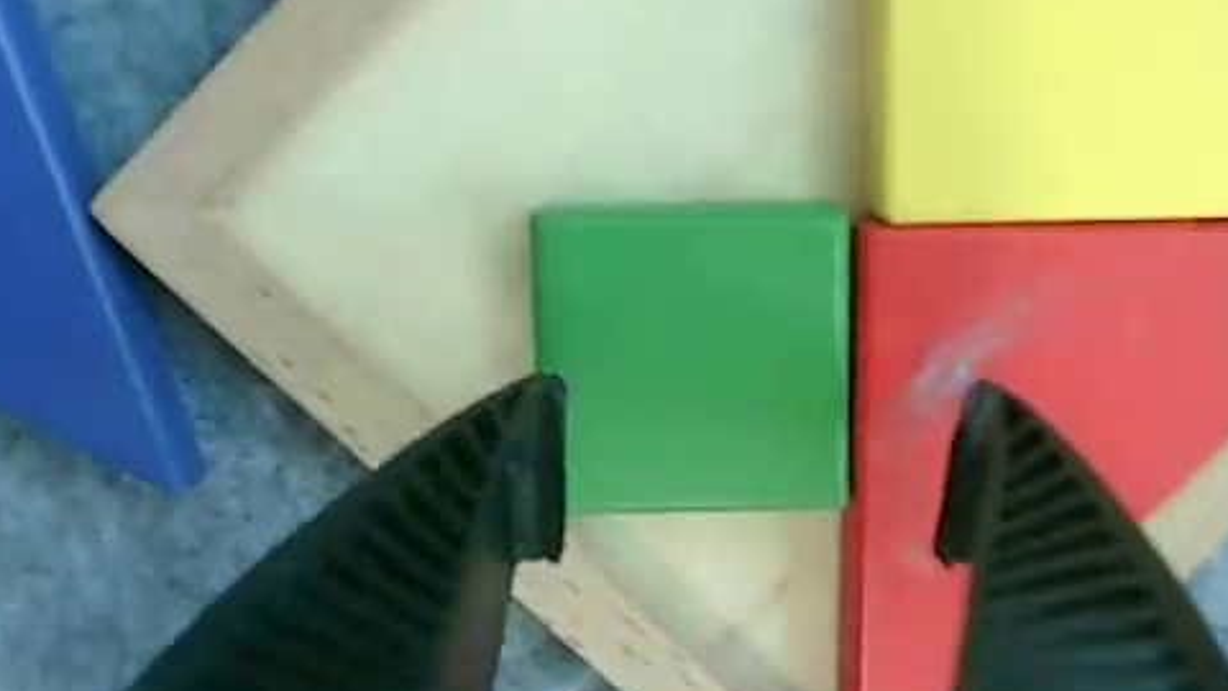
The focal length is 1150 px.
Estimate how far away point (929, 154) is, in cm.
12.7
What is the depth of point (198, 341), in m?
0.137
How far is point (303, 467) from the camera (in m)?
0.140
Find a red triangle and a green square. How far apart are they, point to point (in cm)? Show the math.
Red triangle: pixel (1149, 336), depth ≈ 13.0 cm
Green square: pixel (694, 333), depth ≈ 12.7 cm
Gap in the image plane ≈ 5.1 cm
Depth gap = 13.0 - 12.7 = 0.3 cm
Total distance = √(gap in the image plane² + depth gap²) = √(5.1² + 0.3²) = 5.1 cm
